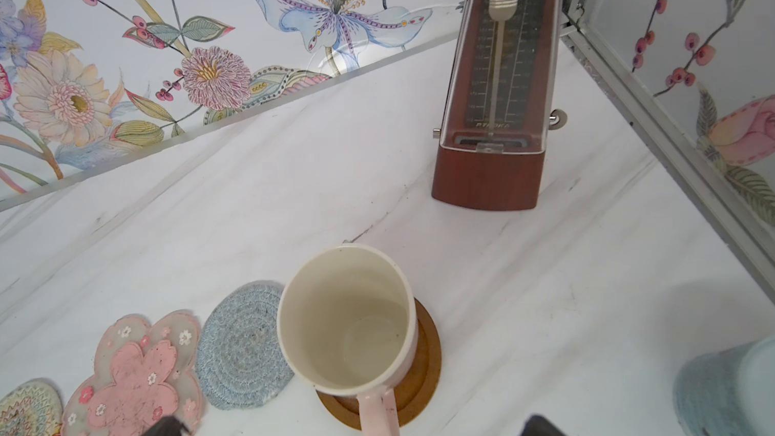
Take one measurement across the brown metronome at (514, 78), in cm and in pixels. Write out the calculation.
Actual size ≈ 6.7 cm
Opposite edges: (453, 69), (554, 84)
Size in the image = √((554 - 453)² + (84 - 69)²) = 102 px
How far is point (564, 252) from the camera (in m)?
0.286
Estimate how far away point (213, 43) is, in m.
0.429
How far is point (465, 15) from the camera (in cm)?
21.2
